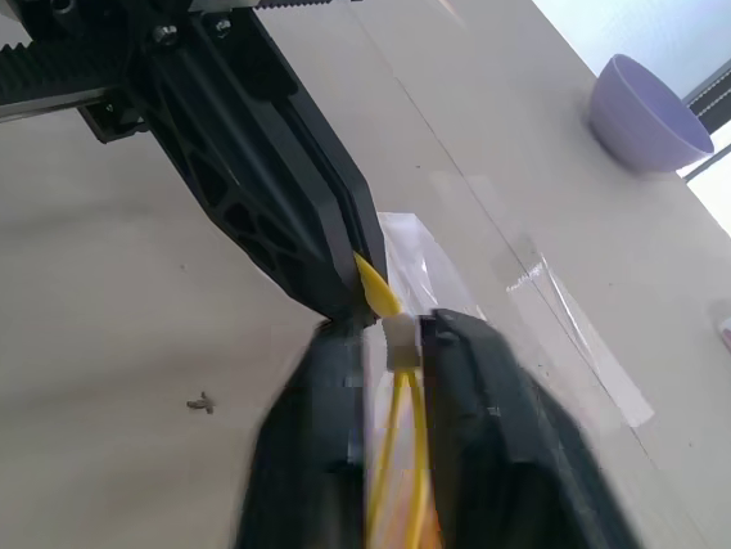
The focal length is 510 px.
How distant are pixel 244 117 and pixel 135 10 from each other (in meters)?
0.031

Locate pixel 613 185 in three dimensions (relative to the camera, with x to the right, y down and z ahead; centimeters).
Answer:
(22.1, -7.9, 45.9)

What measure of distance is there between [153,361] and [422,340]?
0.346ft

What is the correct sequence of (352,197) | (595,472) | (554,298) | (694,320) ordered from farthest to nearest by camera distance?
(694,320) → (554,298) → (352,197) → (595,472)

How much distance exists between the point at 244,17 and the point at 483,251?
20.8 centimetres

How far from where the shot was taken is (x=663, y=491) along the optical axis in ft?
0.854

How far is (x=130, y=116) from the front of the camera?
132 mm

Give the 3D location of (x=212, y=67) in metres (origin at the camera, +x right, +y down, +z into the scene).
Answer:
(-0.032, -0.044, 0.107)

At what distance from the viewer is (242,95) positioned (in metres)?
0.106

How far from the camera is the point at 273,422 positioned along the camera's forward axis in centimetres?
7.0

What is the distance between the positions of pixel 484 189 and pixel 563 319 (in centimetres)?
9.7

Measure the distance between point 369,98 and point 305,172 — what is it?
0.230 m

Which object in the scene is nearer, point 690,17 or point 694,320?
point 694,320

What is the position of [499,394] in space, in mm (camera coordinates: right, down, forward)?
(18, 16, 69)

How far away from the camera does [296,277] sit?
11.2 cm

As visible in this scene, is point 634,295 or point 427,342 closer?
point 427,342

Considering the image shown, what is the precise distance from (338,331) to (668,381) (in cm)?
31.1

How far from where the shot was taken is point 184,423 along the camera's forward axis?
6.03 inches

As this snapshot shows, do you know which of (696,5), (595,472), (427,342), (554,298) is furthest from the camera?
(696,5)

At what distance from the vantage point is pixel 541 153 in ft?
1.361

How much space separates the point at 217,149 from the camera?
4.10 inches

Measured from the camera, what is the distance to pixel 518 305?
11.12 inches

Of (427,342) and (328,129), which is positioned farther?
(328,129)
